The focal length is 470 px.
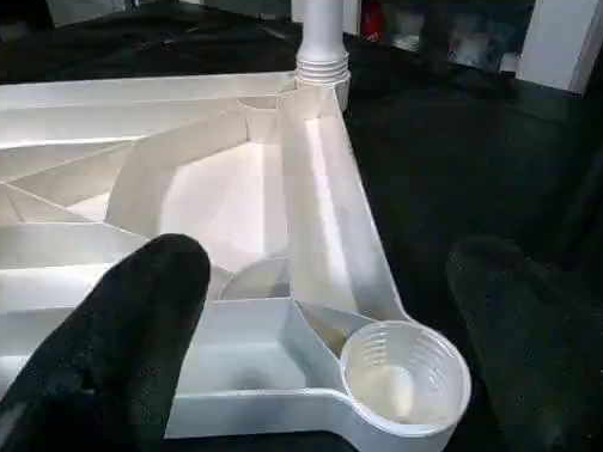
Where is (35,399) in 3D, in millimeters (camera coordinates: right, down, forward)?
(-33, 21, 58)

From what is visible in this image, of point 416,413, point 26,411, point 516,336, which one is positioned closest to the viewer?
point 26,411

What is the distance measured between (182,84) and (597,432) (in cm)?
42.0

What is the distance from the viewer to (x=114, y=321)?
7.1cm

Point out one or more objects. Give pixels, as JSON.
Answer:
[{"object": "tabletop", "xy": [212, 183]}]

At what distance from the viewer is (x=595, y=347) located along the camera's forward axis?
0.221 ft

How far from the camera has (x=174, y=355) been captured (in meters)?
0.083

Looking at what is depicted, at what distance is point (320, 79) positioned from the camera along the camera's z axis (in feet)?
1.361

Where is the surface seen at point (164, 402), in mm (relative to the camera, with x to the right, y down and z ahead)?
(-23, 29, 79)

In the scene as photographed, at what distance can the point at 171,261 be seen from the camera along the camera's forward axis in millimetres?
86

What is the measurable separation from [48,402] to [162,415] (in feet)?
0.079

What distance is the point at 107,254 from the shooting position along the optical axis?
0.291m

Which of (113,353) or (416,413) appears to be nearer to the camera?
(113,353)

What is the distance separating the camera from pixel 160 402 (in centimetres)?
7.8

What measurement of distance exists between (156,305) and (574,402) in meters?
0.064

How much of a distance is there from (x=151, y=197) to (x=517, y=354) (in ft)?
1.016

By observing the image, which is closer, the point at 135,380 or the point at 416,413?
the point at 135,380

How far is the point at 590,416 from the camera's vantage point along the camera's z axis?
6.4cm
